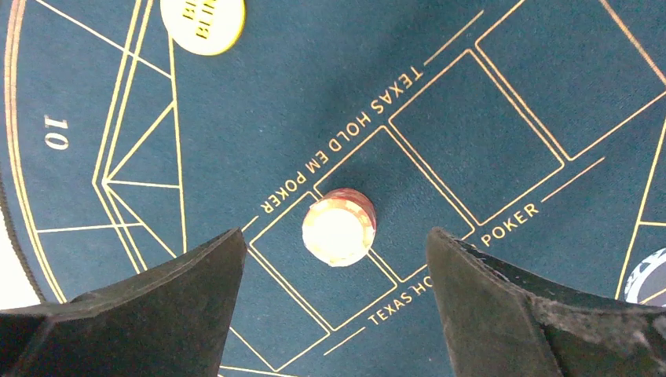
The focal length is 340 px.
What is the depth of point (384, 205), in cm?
21.8
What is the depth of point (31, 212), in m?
0.258
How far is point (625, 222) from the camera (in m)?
0.200
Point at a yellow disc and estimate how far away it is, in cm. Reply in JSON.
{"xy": [204, 23], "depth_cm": 20.2}
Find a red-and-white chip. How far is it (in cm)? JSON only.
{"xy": [341, 221], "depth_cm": 18.8}
